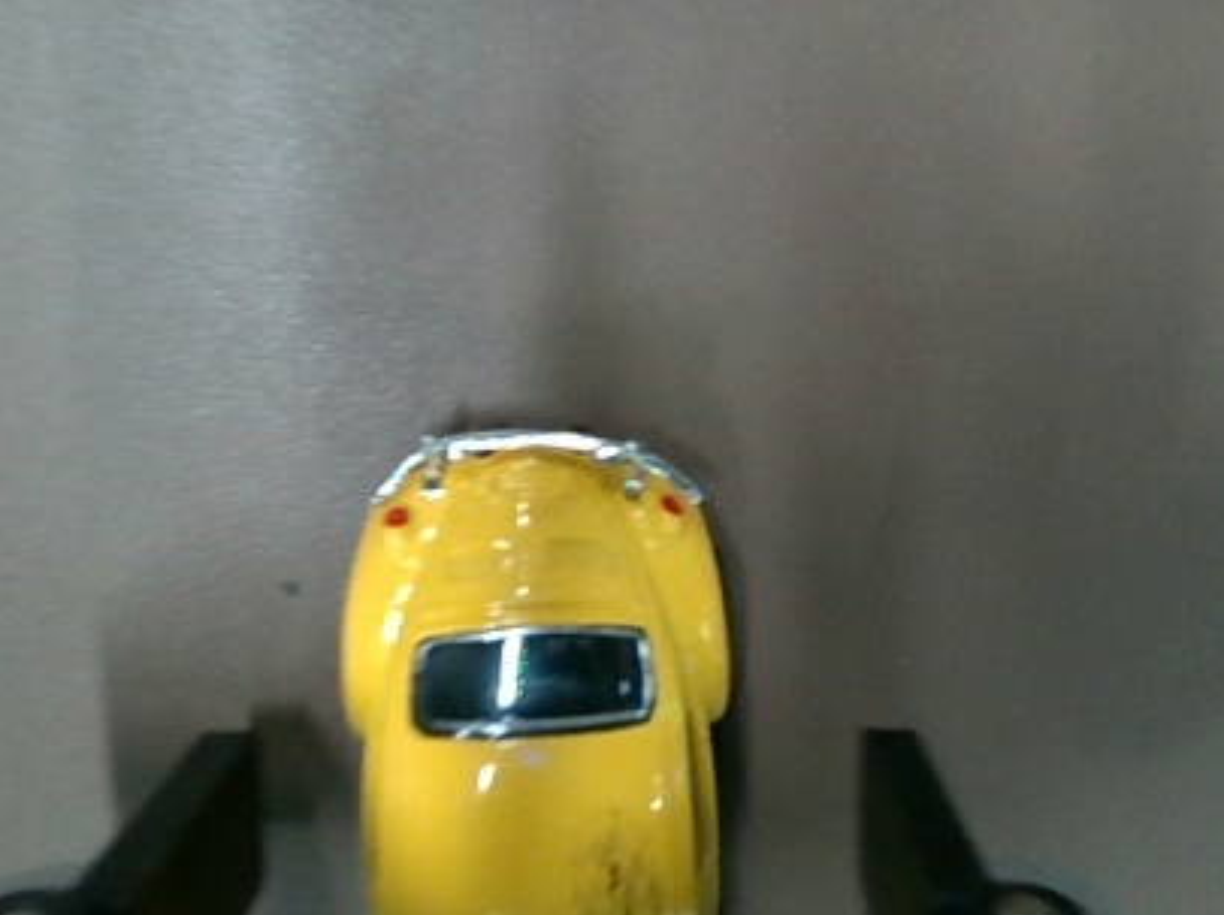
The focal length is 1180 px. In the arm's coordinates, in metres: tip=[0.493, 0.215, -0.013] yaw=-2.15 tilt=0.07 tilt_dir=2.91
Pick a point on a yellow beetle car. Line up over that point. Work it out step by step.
Yellow beetle car: at (536, 611)
Spot straight below the gripper: (561, 766)
Offset right in the picture ≈ 0.000 m
Offset up in the picture ≈ 0.038 m
Picture right, in the arm's axes = (cos(yaw), sin(yaw)) = (cos(-2.15), sin(-2.15)) = (-0.547, -0.837)
Picture up, in the arm's axes = (-sin(yaw), cos(yaw)) = (0.837, -0.547)
Move = offset right × picture right + offset up × picture up = 0.000 × (-0.547, -0.837) + 0.038 × (0.837, -0.547) = (0.032, -0.021) m
New position = tip + move = (0.493, 0.215) + (0.032, -0.021) = (0.525, 0.194) m
Length of the move = √(0.032² + (-0.021)²) = 0.038 m
Lined up to begin with (within 0.02 m)? 0.038 ≥ 0.02, so no
